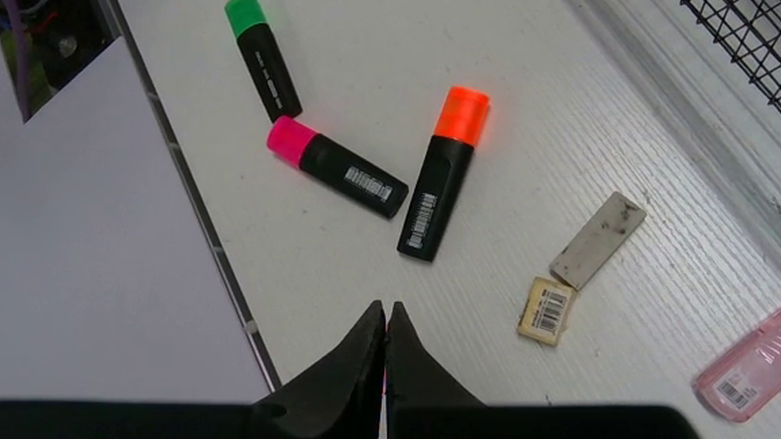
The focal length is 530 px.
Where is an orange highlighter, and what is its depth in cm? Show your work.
Pixel: (440, 180)
Opposite edges: (409, 257), (473, 90)
Span in pixels = sqrt((473 - 409)**2 + (257 - 90)**2) = 179 px
True span ~ 10.6 cm
Distance from the camera = focal length * true span / span in pixels = 530 * 10.6 / 179 = 31.4 cm
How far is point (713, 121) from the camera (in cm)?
28.2
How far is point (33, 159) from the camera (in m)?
0.462
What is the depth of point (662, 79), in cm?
29.4
